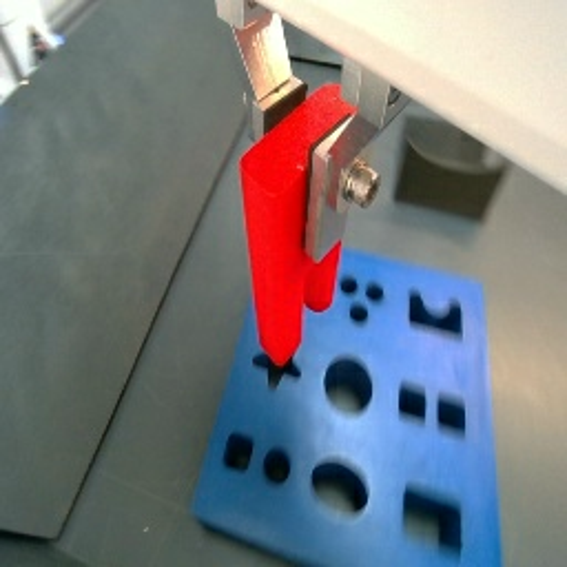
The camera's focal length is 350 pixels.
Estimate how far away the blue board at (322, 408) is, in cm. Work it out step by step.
Real size ≈ 23.2 cm
Opposite edges: (220, 408), (490, 408)
Size in pixels = 490 - 220 = 270 px
Distance from the camera = focal length × real size / size in pixels = 350 × 23.2 / 270 = 30.1 cm
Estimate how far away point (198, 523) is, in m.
0.308
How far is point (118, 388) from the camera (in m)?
0.358
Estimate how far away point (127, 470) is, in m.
0.331
